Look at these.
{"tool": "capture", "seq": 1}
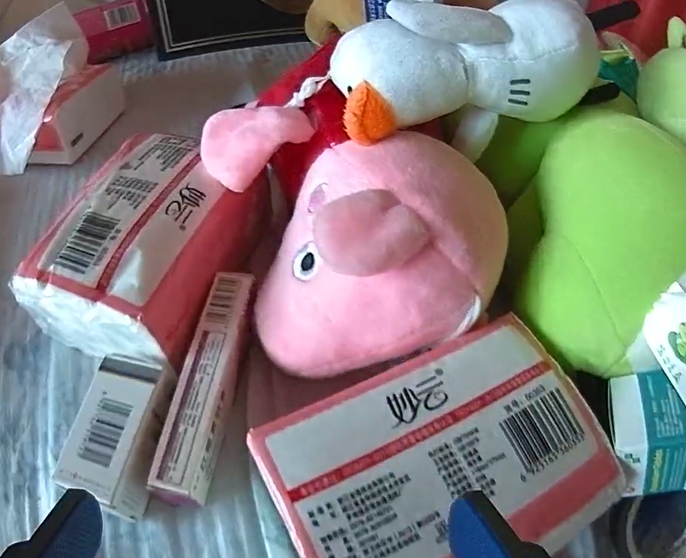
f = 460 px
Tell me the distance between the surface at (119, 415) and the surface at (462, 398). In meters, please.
~0.128 m

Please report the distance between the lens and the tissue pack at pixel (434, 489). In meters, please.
0.129 m or so.

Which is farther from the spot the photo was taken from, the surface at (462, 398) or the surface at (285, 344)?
That would be the surface at (285, 344).

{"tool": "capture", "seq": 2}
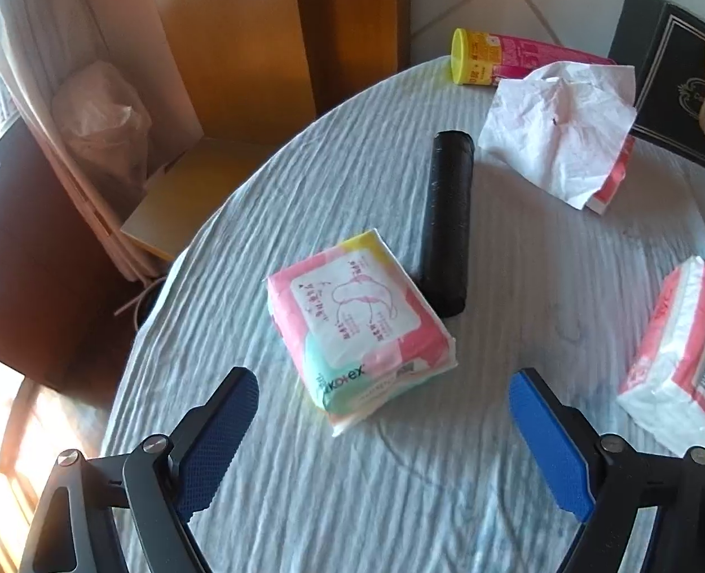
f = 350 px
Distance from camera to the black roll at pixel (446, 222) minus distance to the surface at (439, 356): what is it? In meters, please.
0.045 m behind.

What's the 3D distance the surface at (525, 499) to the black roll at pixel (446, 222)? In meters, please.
Straight line: 0.173 m.

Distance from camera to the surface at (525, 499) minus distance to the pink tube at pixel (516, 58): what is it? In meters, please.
Depth difference is -0.134 m.

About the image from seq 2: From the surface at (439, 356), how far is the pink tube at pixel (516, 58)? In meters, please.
0.329 m or so.

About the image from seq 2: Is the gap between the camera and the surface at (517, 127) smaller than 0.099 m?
no

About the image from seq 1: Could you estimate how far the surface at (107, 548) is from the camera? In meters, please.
I'd say 0.150 m.

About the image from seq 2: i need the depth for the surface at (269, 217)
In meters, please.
Looks like 0.265 m.

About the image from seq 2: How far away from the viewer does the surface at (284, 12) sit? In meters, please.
Maybe 0.350 m.

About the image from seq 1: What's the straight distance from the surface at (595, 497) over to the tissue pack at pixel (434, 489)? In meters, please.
~0.062 m

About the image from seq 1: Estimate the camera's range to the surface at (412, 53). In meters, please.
About 0.159 m from the camera.

